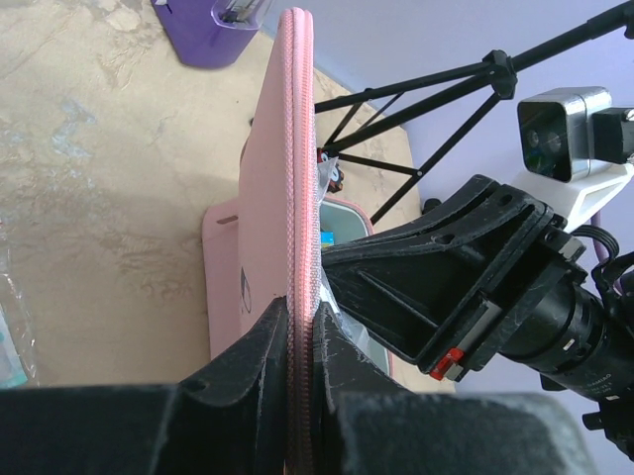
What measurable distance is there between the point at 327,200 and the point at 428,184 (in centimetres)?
53.3

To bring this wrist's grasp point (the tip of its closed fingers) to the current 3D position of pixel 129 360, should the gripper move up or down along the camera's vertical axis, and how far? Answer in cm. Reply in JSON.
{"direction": "down", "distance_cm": 8.0}

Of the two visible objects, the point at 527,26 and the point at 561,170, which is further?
the point at 527,26

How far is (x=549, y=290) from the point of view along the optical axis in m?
0.17

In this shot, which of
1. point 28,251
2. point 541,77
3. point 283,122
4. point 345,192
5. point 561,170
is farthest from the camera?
point 541,77

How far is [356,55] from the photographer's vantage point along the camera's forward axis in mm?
738

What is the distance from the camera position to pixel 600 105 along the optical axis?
0.586ft

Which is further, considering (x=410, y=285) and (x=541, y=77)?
(x=541, y=77)

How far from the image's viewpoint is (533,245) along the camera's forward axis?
175 mm

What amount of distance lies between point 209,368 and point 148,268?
0.32 m

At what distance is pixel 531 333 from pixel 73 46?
44.4cm

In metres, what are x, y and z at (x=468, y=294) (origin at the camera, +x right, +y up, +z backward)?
(0.068, -0.025, -0.182)

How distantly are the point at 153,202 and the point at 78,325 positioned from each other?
134 millimetres

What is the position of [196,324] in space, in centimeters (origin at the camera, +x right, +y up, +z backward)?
(-12.9, -8.5, -39.1)

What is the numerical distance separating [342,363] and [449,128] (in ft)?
3.15

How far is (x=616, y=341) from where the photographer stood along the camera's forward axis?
20.7 cm

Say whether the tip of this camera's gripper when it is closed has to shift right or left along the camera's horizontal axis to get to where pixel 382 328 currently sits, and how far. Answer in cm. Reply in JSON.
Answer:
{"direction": "right", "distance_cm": 3.8}

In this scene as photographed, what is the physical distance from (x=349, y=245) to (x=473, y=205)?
68 mm

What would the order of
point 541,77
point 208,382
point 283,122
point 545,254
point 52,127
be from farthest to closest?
point 541,77
point 52,127
point 545,254
point 283,122
point 208,382

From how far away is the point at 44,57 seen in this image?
13.27 inches

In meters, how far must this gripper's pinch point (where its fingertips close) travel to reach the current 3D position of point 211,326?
0.28

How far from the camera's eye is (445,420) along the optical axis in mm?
31

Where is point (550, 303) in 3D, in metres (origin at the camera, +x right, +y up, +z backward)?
(0.114, -0.032, -0.193)

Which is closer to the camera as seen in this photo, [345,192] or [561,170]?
[561,170]

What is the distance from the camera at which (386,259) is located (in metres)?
0.19

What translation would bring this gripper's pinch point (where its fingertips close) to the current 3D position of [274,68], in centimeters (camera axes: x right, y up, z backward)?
(-1.1, 9.3, -0.5)

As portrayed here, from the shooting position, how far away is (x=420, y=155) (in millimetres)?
981
